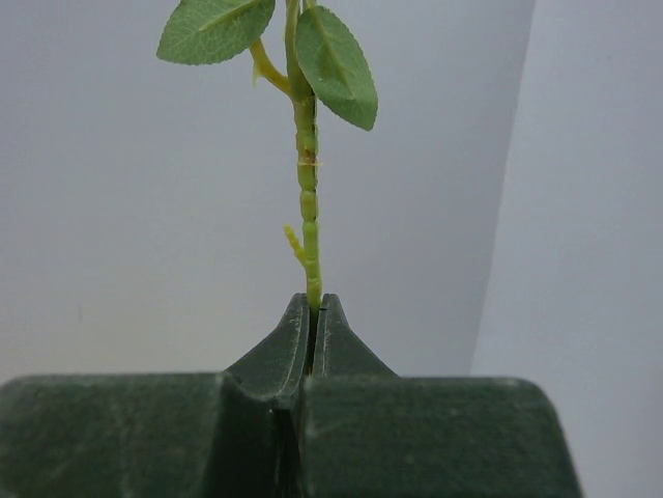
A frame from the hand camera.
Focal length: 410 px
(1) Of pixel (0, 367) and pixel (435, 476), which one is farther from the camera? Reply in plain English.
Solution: Pixel (0, 367) sits farther back.
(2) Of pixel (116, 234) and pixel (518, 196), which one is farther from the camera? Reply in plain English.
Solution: Pixel (518, 196) sits farther back.
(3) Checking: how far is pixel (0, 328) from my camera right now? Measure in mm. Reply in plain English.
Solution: The camera is 437 mm from pixel (0, 328).
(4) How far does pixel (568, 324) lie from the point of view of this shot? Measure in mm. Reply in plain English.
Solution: The depth is 465 mm.
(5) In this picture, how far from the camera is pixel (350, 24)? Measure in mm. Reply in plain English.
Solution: That's 445 mm.
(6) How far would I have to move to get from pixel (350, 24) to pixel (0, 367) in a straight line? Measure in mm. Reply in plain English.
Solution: Roughly 546 mm in a straight line.
